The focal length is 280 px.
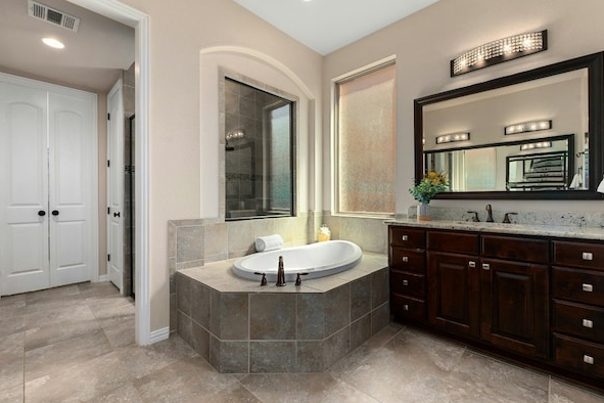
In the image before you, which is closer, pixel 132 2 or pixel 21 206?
pixel 132 2

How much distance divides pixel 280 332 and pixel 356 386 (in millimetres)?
543

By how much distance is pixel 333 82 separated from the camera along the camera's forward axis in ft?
11.9

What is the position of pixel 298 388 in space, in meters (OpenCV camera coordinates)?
(-0.02, 1.10, 1.63)

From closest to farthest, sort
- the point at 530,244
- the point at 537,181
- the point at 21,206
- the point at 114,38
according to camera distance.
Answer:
the point at 530,244
the point at 537,181
the point at 114,38
the point at 21,206

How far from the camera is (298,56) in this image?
341cm

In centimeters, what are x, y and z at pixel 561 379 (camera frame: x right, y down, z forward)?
(159, 109, 172)

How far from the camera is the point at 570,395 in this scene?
5.21ft

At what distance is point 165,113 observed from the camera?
2.22 m

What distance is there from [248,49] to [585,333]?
133 inches

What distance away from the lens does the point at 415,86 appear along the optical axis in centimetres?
283

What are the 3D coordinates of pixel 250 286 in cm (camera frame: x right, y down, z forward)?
(-35, 58, 190)

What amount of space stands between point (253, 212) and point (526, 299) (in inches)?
93.7

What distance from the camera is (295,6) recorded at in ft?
9.14

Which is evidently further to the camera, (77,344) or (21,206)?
(21,206)

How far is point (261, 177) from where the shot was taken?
318 cm

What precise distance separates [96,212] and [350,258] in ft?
11.3

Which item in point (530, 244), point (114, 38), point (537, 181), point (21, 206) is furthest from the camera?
point (21, 206)

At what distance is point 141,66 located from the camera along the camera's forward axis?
2.11m

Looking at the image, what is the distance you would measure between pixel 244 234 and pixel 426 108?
2169 mm

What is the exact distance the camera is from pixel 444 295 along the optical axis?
2.19 metres

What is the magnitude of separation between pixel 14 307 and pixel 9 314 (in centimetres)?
23

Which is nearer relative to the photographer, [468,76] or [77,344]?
[77,344]
